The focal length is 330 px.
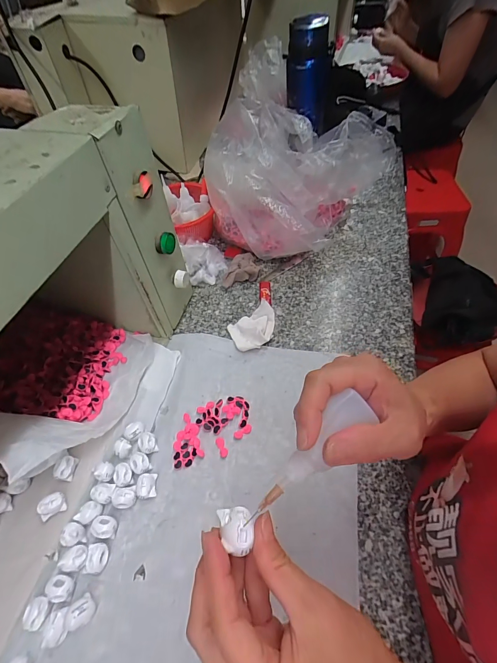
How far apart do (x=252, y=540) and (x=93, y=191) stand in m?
0.31

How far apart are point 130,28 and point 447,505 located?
862 mm

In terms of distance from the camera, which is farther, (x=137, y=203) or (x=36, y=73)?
(x=36, y=73)

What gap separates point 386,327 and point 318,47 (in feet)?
1.70

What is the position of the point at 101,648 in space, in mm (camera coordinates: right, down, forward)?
(-134, 288, 297)

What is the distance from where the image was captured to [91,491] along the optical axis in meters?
0.36

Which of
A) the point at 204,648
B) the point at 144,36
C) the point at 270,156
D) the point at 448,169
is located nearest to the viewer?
the point at 204,648

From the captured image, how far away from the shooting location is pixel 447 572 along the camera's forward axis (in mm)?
224

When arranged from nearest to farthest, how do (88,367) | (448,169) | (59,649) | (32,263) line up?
(32,263)
(59,649)
(88,367)
(448,169)

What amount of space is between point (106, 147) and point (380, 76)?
105.5 centimetres

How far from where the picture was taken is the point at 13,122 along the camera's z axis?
3.970ft

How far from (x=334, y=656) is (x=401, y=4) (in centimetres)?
166.6

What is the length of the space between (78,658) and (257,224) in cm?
58.3

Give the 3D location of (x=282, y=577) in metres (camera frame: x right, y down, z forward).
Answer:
(0.019, 0.136, 0.181)

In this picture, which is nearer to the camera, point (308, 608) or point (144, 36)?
point (308, 608)

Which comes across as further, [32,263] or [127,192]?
[127,192]

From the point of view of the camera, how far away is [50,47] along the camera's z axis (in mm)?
614

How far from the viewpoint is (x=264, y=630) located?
18.6cm

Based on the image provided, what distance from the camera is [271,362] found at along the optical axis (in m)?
0.47

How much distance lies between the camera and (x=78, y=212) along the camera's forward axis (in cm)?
28.9

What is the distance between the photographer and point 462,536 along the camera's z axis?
8.60 inches

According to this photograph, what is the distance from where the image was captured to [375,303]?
526 mm

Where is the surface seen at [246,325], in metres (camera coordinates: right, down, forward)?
(-0.003, -0.010, 0.497)
